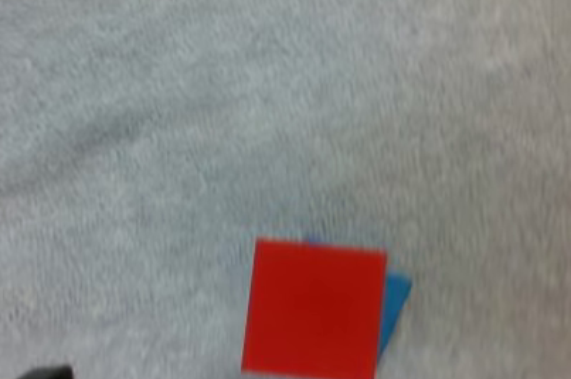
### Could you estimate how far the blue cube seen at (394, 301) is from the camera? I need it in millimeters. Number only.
315

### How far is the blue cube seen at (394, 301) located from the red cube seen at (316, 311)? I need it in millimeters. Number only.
67

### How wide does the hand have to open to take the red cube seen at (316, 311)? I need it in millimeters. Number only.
39

